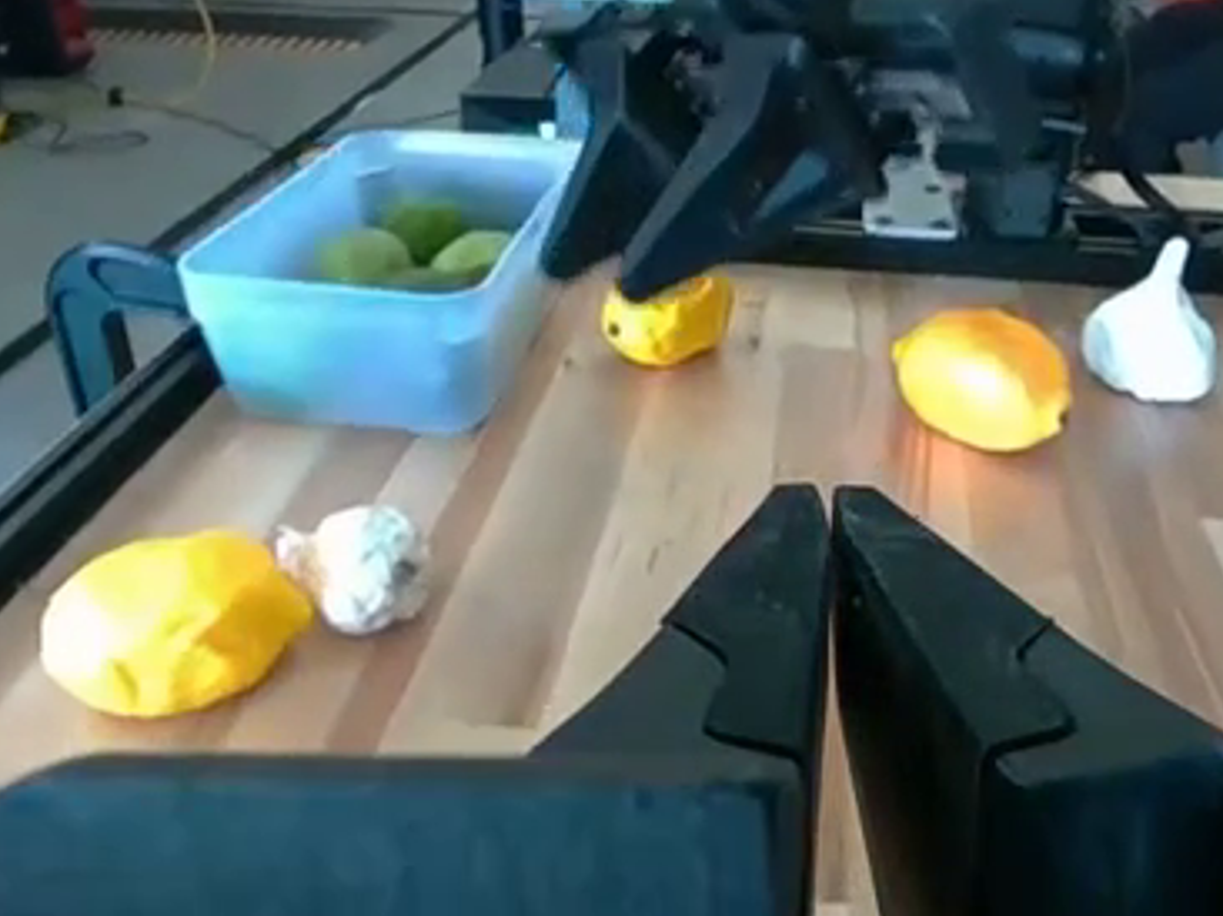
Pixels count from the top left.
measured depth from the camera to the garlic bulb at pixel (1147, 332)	19 inches
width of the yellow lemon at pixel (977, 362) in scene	3 inches
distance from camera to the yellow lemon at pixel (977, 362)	17 inches
